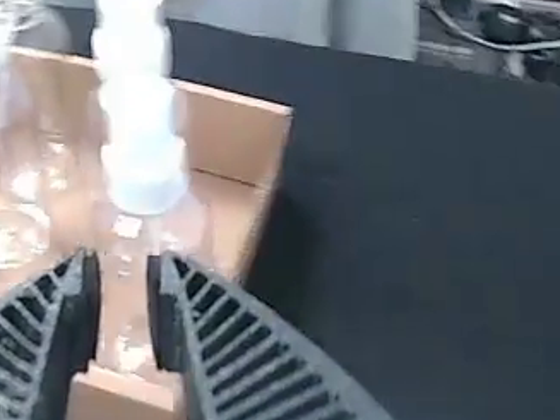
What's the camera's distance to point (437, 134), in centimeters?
The depth is 38.3 centimeters.
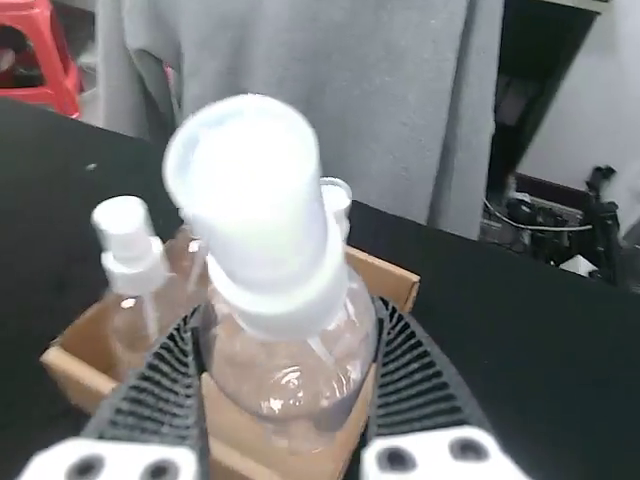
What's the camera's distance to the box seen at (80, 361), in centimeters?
The depth is 22.7 centimeters.
